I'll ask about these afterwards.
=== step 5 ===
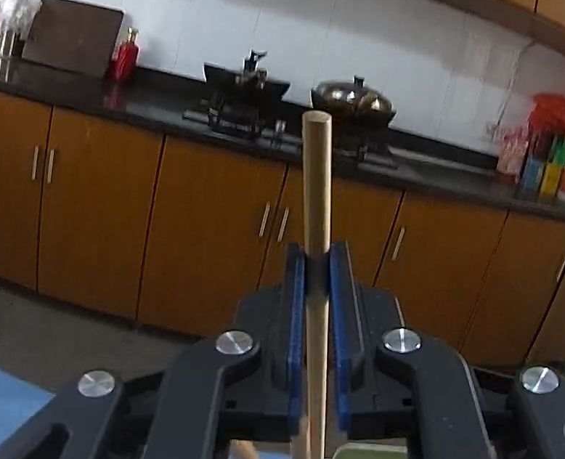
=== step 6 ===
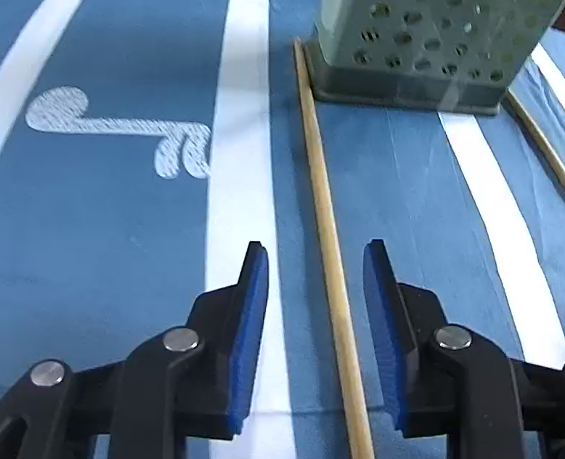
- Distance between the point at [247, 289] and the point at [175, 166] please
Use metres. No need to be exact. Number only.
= 0.1
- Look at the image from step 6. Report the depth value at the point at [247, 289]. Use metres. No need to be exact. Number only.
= 0.1
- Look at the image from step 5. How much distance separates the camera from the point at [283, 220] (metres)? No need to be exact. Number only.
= 1.4
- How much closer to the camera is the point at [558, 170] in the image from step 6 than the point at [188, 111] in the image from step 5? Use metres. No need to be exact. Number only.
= 1.2
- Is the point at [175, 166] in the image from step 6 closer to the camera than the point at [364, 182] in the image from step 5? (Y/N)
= Y
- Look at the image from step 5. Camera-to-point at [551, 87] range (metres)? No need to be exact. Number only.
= 1.9
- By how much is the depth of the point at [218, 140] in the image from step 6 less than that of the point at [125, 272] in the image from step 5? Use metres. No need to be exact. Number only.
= 1.2
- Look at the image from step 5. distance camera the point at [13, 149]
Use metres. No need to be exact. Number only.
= 1.3
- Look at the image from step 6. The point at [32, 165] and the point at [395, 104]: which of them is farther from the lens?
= point at [395, 104]
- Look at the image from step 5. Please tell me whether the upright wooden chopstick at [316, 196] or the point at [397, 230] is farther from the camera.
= point at [397, 230]
